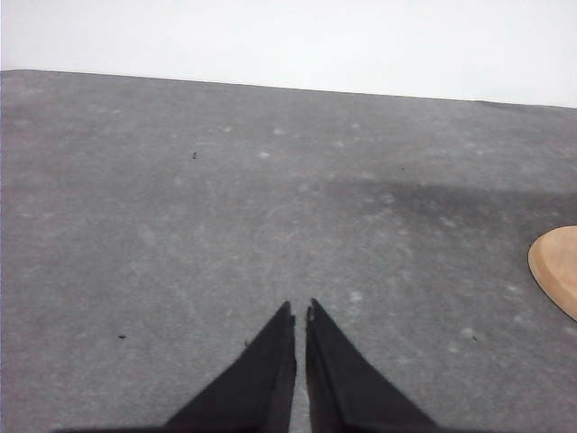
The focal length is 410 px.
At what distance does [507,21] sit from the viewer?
0.658 meters

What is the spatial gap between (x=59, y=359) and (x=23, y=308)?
2.05 inches

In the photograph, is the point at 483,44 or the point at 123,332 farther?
the point at 483,44

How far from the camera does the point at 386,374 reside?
24.0cm

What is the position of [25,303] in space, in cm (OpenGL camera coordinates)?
(-17.4, -5.6, -26.1)

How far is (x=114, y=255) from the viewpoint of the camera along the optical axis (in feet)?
1.004

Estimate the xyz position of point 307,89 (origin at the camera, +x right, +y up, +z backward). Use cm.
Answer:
(1.3, 21.7, -70.4)

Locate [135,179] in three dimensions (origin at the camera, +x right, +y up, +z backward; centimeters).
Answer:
(-16.0, 3.5, -40.0)

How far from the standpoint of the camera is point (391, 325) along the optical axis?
0.273 metres

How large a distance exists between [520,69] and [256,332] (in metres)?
0.681

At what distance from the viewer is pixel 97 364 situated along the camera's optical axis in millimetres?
229

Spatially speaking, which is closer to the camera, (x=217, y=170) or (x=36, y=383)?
(x=36, y=383)

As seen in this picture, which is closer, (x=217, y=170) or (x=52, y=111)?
(x=217, y=170)

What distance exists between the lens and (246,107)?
60.2 centimetres

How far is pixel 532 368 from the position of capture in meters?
0.253

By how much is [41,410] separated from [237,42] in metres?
0.588

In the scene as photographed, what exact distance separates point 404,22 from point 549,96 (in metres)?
0.304

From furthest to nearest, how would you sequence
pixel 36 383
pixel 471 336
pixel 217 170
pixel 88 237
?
pixel 217 170 > pixel 88 237 > pixel 471 336 > pixel 36 383

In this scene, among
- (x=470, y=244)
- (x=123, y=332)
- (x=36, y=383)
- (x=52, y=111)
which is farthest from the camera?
(x=52, y=111)

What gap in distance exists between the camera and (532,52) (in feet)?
2.254

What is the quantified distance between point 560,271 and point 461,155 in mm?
239

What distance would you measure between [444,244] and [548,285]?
8.1cm

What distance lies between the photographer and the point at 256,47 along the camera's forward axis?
66.3 centimetres
